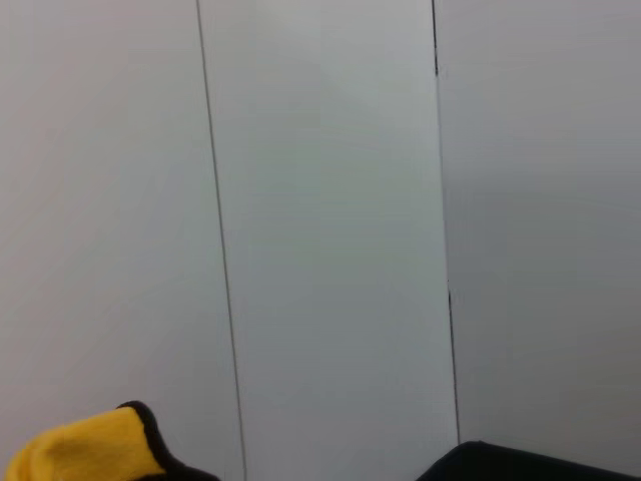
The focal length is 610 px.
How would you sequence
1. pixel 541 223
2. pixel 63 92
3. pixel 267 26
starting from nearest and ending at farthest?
pixel 63 92
pixel 267 26
pixel 541 223

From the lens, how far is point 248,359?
22.17 inches

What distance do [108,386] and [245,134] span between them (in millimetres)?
243

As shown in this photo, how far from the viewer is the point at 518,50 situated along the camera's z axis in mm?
716

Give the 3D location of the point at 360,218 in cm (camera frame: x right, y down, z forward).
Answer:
(5.1, -2.7, 67.4)

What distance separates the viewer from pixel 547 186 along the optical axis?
72.1cm

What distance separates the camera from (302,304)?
613 millimetres

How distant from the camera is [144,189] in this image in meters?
0.479

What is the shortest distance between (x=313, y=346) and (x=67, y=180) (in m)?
0.300

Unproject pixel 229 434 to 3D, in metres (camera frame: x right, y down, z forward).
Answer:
(-0.075, 0.171, 0.549)

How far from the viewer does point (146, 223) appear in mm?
480

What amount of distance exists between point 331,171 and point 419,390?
0.313 meters

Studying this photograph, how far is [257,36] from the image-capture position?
0.556 meters

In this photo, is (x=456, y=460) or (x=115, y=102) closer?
(x=115, y=102)

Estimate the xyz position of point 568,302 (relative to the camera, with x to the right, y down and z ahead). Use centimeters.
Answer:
(30.1, 7.0, 72.8)

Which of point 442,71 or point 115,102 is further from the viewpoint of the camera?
point 442,71

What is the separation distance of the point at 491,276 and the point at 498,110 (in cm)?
20.5

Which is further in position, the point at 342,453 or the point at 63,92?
the point at 342,453

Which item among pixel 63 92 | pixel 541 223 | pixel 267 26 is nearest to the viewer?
pixel 63 92

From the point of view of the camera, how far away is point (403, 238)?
2.412 feet

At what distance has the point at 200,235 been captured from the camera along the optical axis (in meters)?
0.519

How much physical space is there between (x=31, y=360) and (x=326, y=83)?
37.8 cm

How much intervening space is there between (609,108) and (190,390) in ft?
1.735
